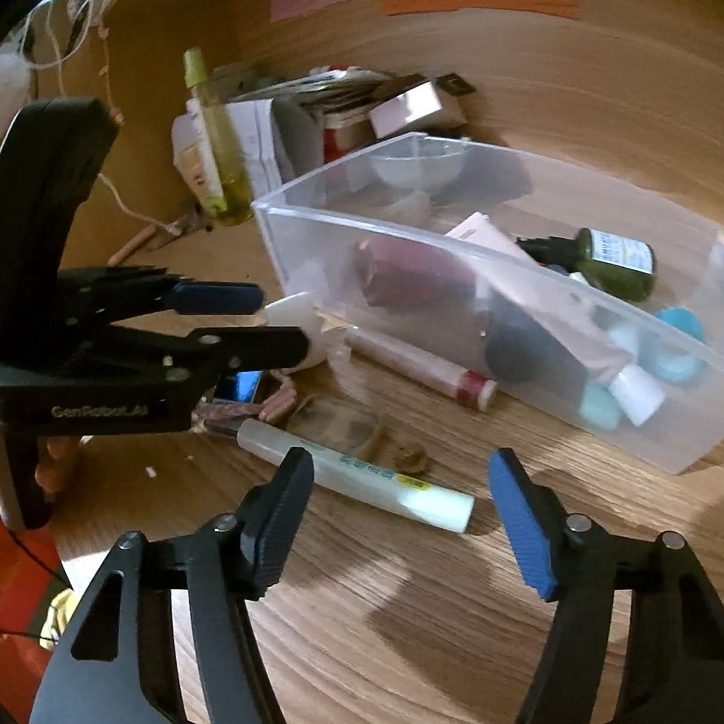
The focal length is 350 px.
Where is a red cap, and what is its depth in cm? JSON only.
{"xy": [473, 390], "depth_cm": 15.2}
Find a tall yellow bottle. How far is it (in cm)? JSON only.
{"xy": [216, 140], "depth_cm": 25.6}
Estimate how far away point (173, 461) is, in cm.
15.1
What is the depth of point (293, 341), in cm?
14.5
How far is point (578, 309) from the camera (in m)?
0.103
